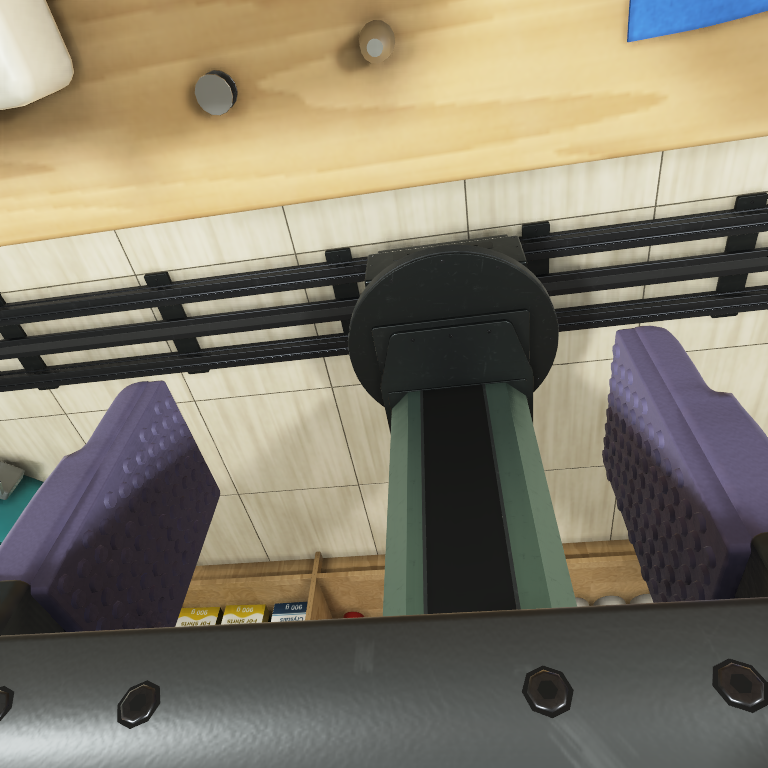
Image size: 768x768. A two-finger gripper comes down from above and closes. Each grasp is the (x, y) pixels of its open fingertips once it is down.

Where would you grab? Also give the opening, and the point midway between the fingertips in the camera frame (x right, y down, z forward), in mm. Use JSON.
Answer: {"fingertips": [[342, 25], [410, 57]], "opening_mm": 37, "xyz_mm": [-4, -176, 294]}

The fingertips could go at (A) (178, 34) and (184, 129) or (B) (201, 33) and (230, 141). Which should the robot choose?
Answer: B

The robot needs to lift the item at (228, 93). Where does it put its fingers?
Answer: [[191, 54], [244, 125]]

